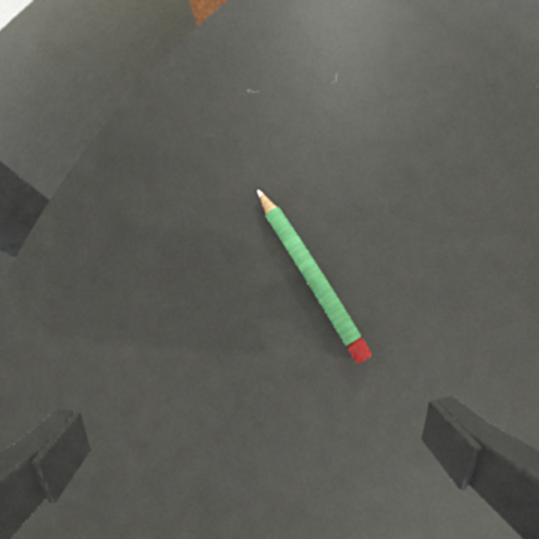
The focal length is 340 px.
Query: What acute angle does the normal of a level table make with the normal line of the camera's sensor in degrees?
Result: 18 degrees
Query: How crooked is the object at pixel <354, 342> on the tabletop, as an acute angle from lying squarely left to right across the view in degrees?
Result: 61 degrees
